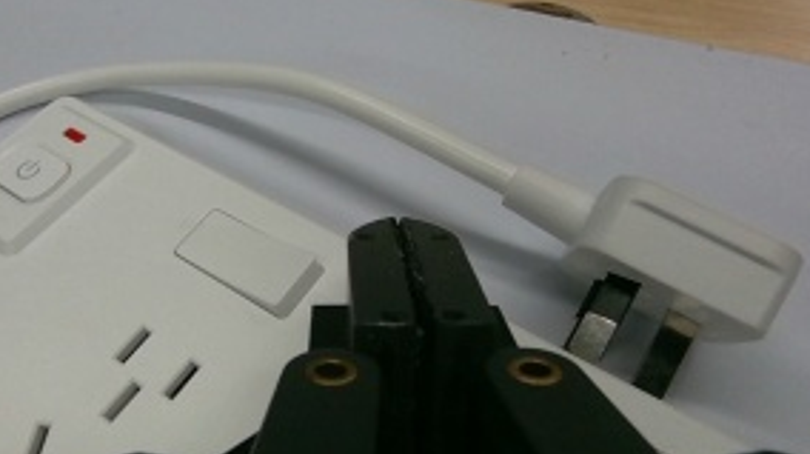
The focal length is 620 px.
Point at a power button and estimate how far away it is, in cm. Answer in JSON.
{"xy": [32, 169], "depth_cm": 14.3}
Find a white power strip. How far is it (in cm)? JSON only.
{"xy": [61, 326], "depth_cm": 12.0}
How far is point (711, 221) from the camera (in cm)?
11.0
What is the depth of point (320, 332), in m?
0.086
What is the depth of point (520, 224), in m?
0.159
